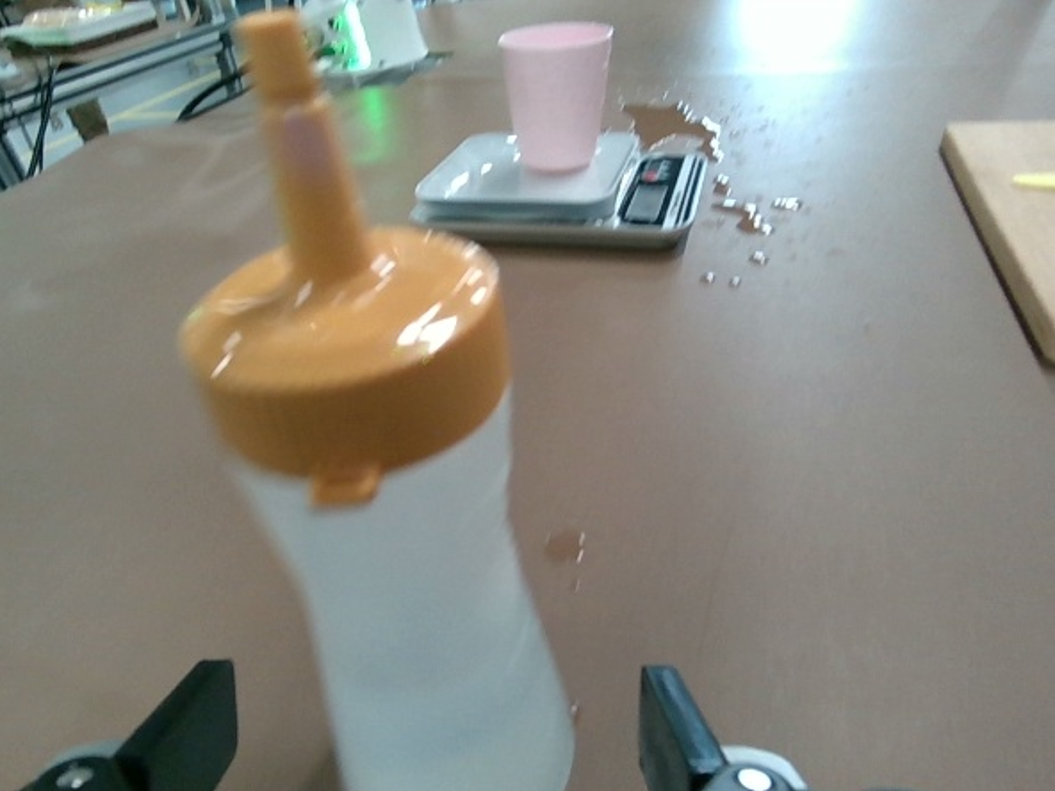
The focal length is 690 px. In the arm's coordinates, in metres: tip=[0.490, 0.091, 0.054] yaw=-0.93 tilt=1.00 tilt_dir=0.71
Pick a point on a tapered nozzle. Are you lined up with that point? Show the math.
Tapered nozzle: pixel (298, 132)
Where the gripper would land if lowered straight down: (443, 679)
Error right in the image ≈ 0.005 m (as if seen from straight overhead; perspective puts the point's pixel left of the landing spot)
Error up in the image ≈ -0.005 m (as if seen from straight overhead; perspective puts the point's pixel above the landing spot)
Image right, in the arm's axes = (cos(yaw), sin(yaw)) = (cos(-0.93), sin(-0.93)) = (0.598, -0.802)
Image up, in the arm's axes = (-sin(yaw), cos(yaw)) = (0.802, 0.598)
Move = error right · image right + error up · image up = 0.005 · (0.598, -0.802) + (-0.005) · (0.802, 0.598) = (-0.001, -0.007) m
New position = tip + move = (0.490, 0.091) + (-0.001, -0.007) = (0.489, 0.084) m
Length of the move = √((-0.001)² + (-0.007)²) = 0.007 m
Lined up (within 0.02 m)? 0.007 < 0.02, so yes
